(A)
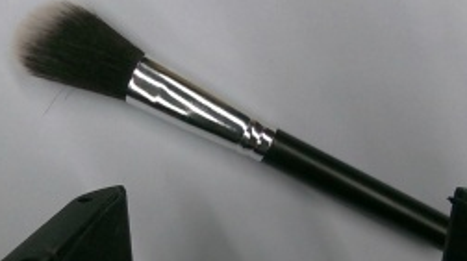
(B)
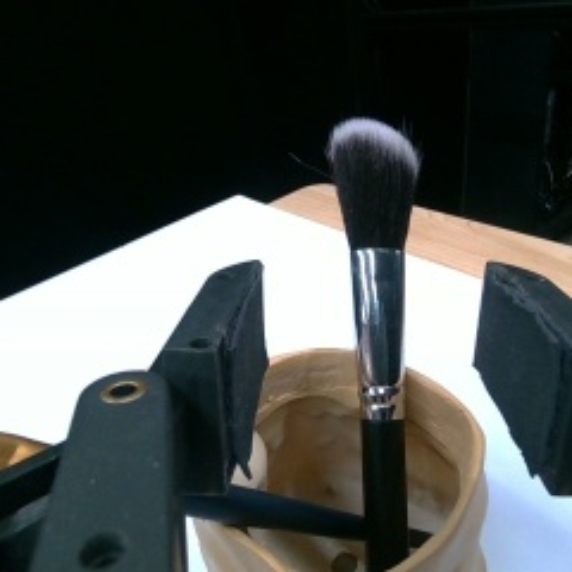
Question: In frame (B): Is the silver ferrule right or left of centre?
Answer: Right

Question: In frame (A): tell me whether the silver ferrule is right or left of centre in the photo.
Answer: Left

